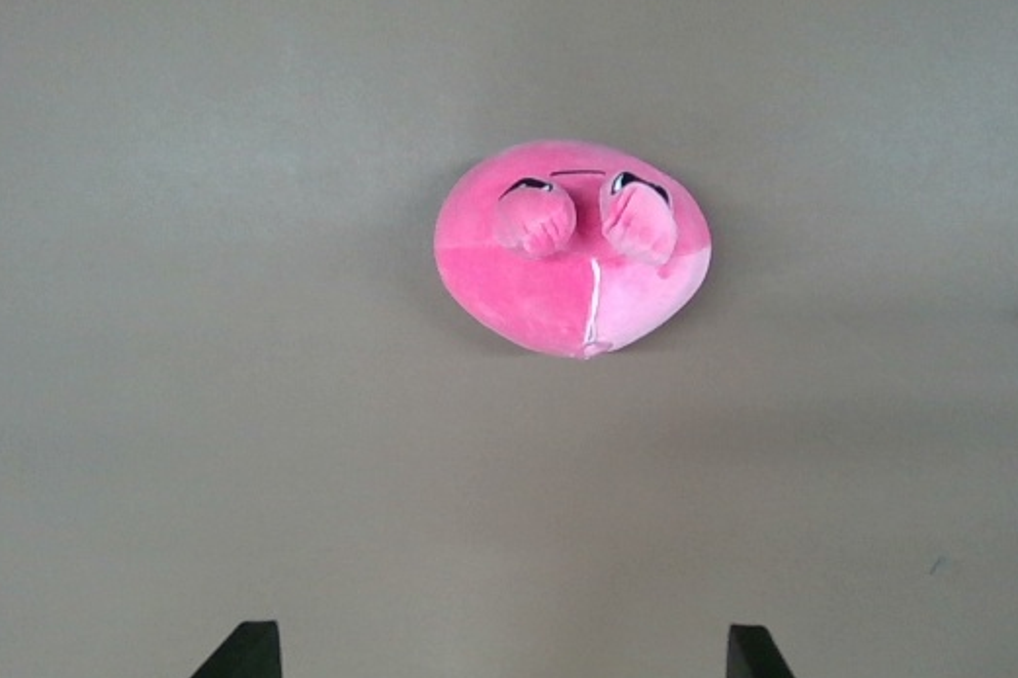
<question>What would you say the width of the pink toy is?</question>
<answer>18.6 cm.</answer>
